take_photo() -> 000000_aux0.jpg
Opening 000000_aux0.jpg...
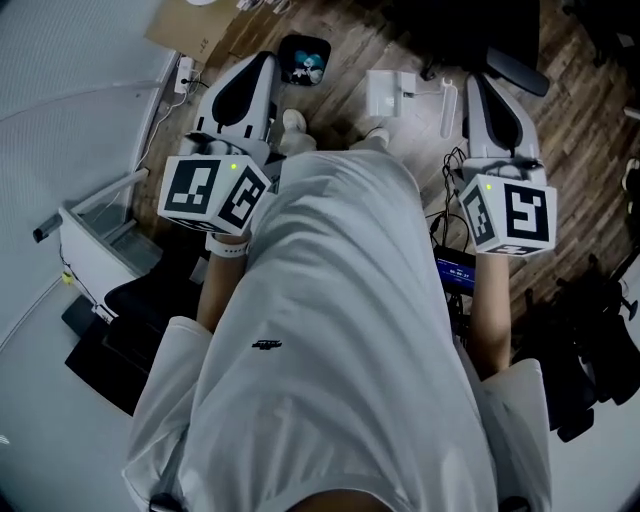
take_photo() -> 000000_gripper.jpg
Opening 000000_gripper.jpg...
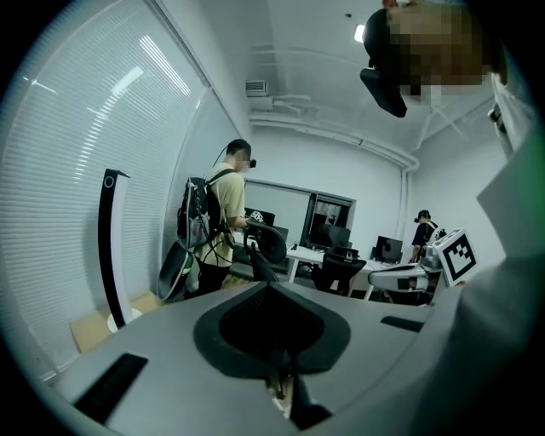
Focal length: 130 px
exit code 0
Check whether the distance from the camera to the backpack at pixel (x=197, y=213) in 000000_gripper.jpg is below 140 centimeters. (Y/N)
Y
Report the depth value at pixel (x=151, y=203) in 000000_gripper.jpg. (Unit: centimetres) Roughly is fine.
Somewhere near 77 centimeters.
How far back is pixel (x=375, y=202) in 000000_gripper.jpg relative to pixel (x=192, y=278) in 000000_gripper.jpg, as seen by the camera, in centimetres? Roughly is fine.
I'd say 62 centimeters.
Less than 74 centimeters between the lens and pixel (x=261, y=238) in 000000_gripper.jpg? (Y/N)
Y
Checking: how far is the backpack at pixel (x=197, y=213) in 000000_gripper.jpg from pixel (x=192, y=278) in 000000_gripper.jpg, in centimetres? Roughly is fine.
Around 123 centimeters.
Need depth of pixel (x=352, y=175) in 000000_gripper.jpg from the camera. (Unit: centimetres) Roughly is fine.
The depth is 212 centimeters.
